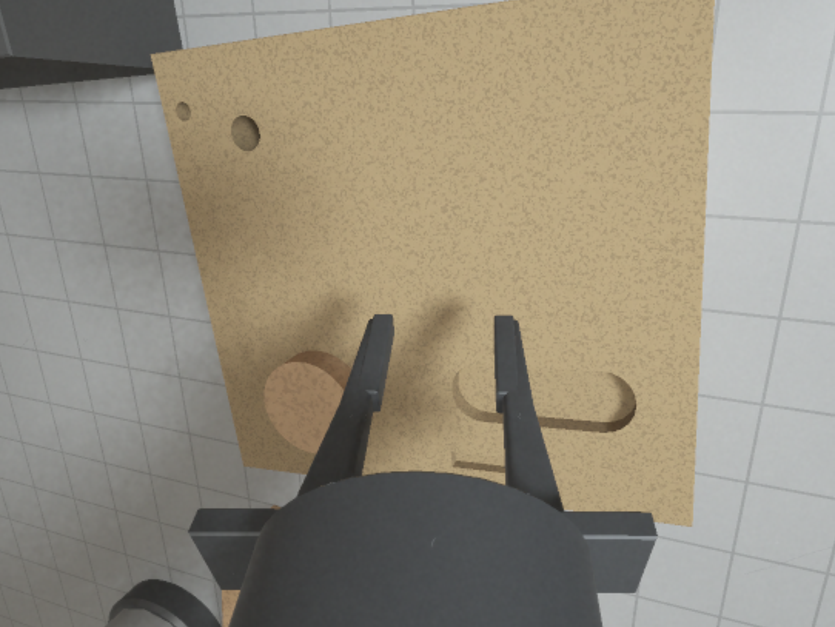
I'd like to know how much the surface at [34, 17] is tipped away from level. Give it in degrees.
90 degrees.
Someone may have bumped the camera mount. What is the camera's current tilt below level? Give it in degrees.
59 degrees.
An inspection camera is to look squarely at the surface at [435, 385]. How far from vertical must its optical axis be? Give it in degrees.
0 degrees.
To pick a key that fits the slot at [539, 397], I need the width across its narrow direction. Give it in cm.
3 cm.
